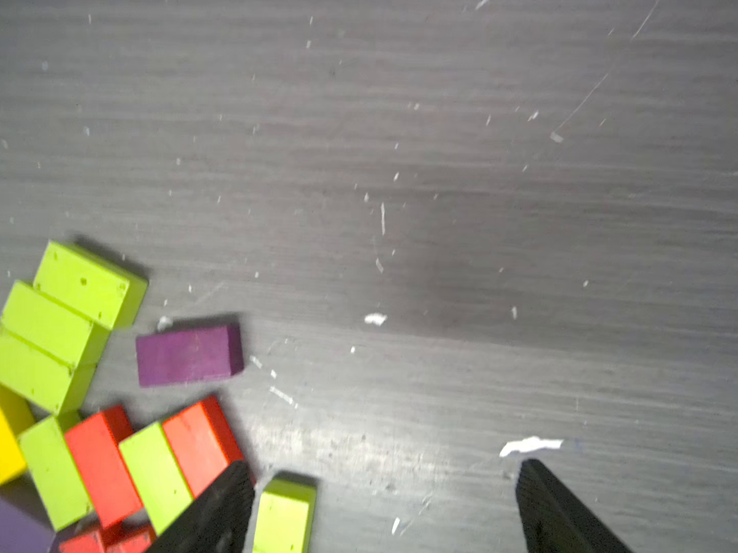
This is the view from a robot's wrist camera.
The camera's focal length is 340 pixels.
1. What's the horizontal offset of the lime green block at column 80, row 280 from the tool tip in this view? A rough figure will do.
It comes to 19 centimetres left.
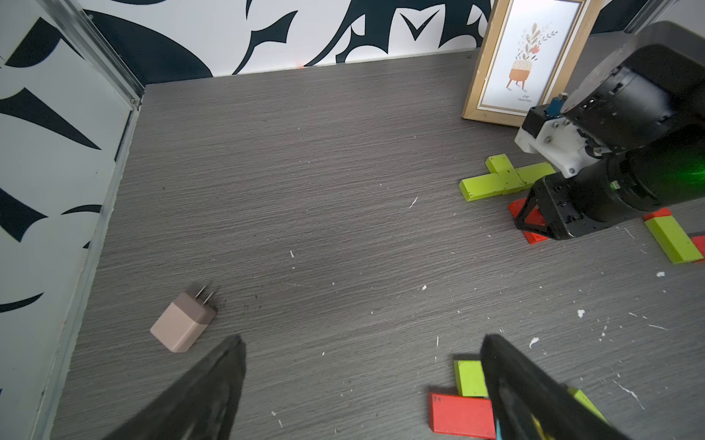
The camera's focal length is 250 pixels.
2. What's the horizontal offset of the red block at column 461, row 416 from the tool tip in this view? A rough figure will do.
It comes to 10 centimetres right.
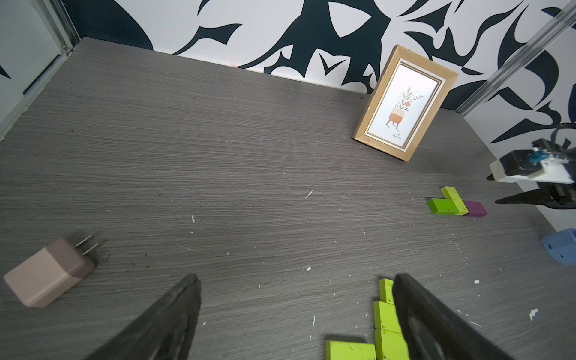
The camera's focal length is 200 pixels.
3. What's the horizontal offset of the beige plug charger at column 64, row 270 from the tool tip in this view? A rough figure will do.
It comes to 22 centimetres left.
